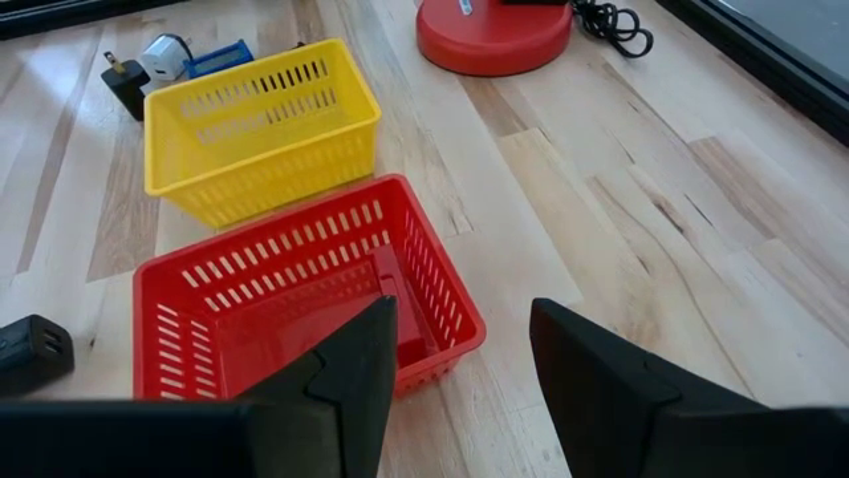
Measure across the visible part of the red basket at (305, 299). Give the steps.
True size ≈ 15.2 cm
Edges: (133, 373), (453, 264)
Apparent size = √((453 − 133)² + (373 − 264)²) = 338 px
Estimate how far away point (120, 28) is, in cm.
50.3
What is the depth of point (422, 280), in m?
0.248
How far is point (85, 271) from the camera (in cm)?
29.9
